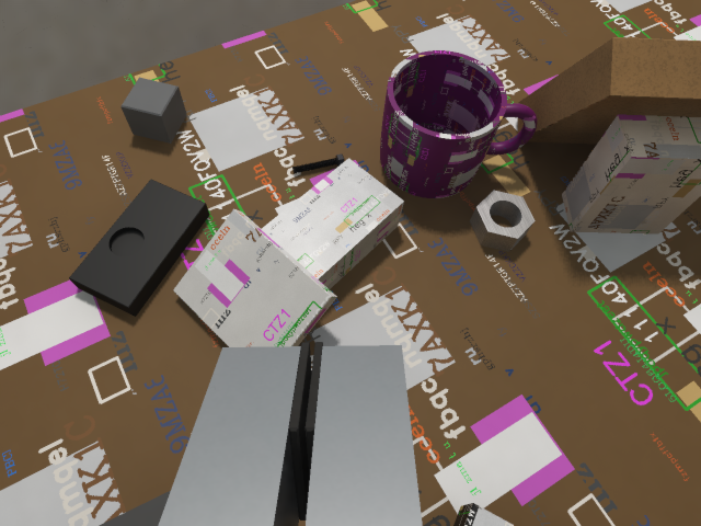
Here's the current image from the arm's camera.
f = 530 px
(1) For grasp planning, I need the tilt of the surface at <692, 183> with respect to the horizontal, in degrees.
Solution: 90
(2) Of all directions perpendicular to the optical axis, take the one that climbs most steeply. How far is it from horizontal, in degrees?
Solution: 28
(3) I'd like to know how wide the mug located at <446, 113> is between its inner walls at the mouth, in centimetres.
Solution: 8
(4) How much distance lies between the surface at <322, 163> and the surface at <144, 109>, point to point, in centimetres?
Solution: 14
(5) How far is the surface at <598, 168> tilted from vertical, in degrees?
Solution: 0
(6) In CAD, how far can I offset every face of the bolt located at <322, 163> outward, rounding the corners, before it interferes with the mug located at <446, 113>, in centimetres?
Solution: 3
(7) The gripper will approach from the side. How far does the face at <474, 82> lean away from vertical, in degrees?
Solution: 0
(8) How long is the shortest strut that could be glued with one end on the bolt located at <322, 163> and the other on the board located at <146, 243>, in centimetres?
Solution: 7
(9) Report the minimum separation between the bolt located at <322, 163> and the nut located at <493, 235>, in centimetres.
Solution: 11
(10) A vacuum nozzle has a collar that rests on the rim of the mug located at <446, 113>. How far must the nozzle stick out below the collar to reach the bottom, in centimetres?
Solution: 7
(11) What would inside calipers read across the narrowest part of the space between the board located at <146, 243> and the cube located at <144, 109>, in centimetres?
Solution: 5
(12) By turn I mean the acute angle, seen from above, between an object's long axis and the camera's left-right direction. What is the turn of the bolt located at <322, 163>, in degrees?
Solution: 17
